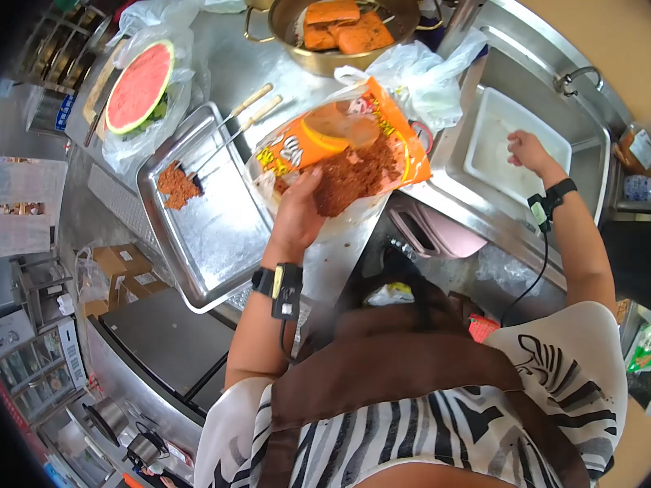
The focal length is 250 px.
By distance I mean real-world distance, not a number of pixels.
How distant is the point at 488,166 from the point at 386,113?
416mm

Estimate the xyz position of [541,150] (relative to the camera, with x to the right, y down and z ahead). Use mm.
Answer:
(369, -161, 288)

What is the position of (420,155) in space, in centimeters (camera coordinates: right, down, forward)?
(16.5, -15.5, 39.9)

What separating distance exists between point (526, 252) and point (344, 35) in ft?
2.011

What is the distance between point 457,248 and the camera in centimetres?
73.6

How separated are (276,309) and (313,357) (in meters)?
0.080

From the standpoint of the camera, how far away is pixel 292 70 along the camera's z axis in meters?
0.442

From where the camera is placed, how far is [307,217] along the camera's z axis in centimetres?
34.9

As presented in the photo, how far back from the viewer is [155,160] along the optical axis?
49.1cm

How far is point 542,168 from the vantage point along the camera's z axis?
0.285m

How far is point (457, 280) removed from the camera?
1203mm

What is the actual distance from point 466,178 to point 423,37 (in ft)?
1.309

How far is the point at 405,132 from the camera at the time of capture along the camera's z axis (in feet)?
1.258

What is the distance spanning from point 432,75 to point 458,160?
13.27 inches

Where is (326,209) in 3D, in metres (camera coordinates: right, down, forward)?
(0.001, -0.054, 0.388)

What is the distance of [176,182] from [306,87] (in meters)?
0.357

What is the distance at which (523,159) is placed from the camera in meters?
0.331

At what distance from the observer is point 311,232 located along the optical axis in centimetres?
35.8
